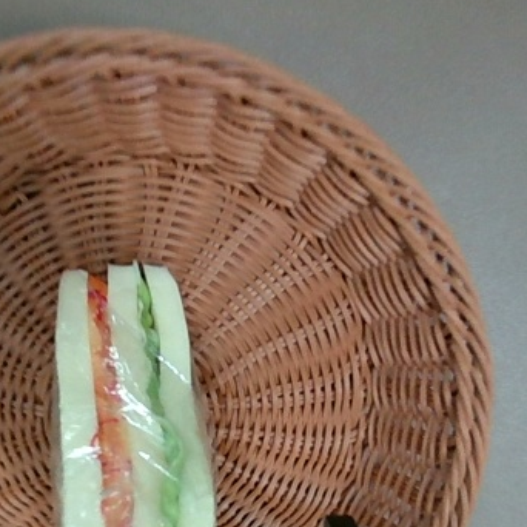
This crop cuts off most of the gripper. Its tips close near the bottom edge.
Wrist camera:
I need to move sideways to line up with the sandwich at (131, 463), and the move is 17 millimetres left.
From the hand camera's perspective, the round reddish-brown basket at (36, 157) is offset from the gripper centerline by 107 millimetres up.
Along the gripper's pointing direction, the round reddish-brown basket at (36, 157) lies ahead of the fingertips by 101 millimetres.
Moving straight along its axis, the tool tip reaches the level of the sandwich at (131, 463) after 29 millimetres.
